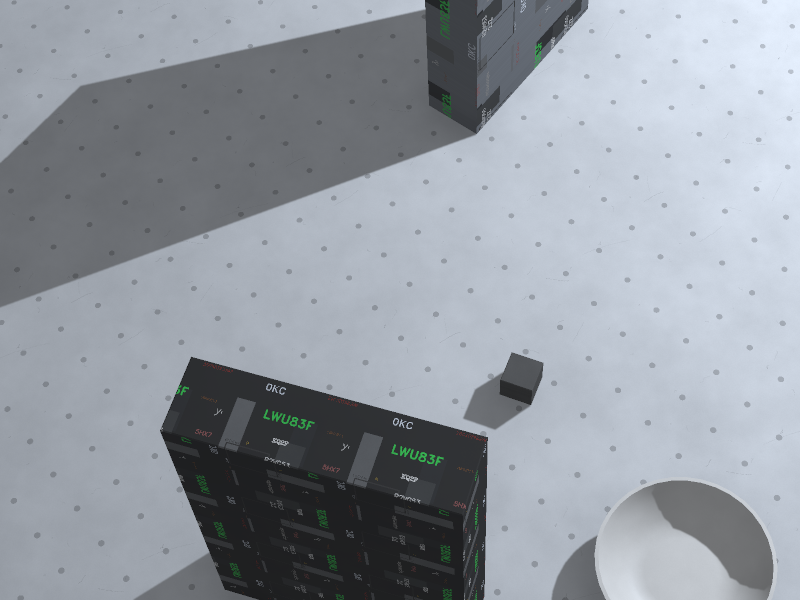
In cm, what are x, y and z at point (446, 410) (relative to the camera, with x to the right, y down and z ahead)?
(3.9, 9.4, 136.7)

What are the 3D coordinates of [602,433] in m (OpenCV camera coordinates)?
(0.169, 0.112, 1.351)

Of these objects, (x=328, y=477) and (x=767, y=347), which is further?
(x=767, y=347)

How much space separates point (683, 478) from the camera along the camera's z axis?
129.4 cm

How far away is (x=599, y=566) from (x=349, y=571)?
0.721ft

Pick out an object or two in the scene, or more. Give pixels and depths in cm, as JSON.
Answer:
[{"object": "block", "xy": [521, 378], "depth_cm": 134.8}]

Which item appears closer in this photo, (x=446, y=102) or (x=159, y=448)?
(x=159, y=448)

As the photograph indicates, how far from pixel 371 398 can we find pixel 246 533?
251 mm

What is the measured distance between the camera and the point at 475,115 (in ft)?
4.849

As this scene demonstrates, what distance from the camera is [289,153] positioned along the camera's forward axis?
1.501m

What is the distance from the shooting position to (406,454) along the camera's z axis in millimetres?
1012

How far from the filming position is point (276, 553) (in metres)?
1.173

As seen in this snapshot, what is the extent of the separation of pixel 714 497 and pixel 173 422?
48.3 centimetres

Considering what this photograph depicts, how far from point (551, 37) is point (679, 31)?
0.128 meters

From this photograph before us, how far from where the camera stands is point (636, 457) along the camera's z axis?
1.340 metres

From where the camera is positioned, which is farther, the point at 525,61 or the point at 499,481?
the point at 525,61

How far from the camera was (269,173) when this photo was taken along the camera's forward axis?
149.1 centimetres

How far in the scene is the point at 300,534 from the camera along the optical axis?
1.119m
